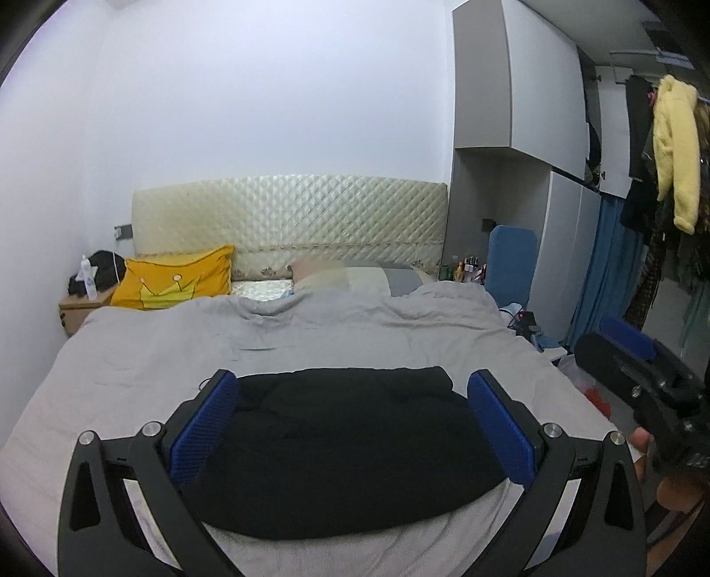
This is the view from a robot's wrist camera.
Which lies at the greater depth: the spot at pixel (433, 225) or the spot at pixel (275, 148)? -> the spot at pixel (433, 225)
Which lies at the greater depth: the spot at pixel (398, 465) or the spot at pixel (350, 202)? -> the spot at pixel (350, 202)
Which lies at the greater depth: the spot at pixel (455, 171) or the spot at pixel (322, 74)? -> the spot at pixel (455, 171)
